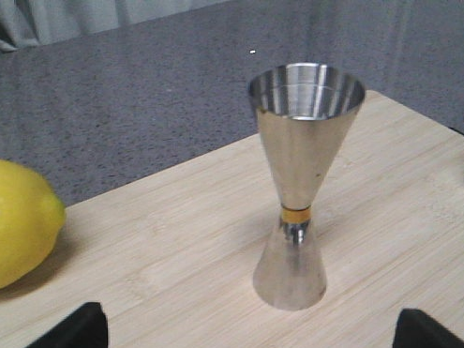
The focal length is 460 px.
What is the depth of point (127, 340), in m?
0.23
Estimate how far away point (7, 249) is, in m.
0.22
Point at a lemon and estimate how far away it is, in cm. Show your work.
Pixel: (7, 211)
Edge pixels: (9, 161), (9, 283)
Size in the image = 283 - 161 = 122 px
Physical size ~ 6.1 cm
Distance = focal length * physical size / size in the image = 460 * 6.1 / 122 = 23.0 cm
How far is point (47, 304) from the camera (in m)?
0.24
